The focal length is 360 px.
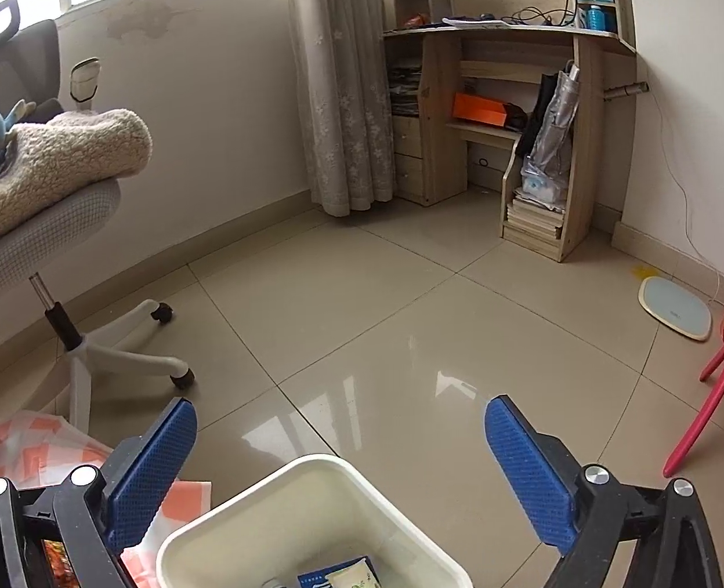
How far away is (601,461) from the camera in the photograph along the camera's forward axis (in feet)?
1.628

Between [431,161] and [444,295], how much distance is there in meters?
0.652

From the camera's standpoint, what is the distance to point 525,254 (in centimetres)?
106.1

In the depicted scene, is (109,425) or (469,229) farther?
(469,229)

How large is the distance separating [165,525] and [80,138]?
0.548 m

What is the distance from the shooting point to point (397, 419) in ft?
2.130

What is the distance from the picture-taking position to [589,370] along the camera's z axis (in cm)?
66.8

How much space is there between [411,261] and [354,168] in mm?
413

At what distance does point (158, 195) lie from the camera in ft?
3.543

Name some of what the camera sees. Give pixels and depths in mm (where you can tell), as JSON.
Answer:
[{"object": "wooden desk shelf", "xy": [517, 98], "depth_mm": 1133}, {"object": "blue packet", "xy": [320, 585], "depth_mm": 322}, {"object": "office chair", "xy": [71, 330], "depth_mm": 628}, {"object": "floor scale", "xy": [674, 307]}, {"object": "bin", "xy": [204, 539], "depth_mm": 258}]

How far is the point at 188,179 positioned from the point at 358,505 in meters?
1.197

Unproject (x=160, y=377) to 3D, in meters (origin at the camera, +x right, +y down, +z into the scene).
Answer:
(-0.495, 0.206, 0.767)

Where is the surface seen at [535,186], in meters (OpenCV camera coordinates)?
(0.544, -0.336, 0.988)

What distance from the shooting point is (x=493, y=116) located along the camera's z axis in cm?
114.1

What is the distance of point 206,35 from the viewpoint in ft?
3.019

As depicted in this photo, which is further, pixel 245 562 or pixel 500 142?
pixel 500 142

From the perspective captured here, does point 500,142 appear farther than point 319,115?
Yes

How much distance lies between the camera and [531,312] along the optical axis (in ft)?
2.770
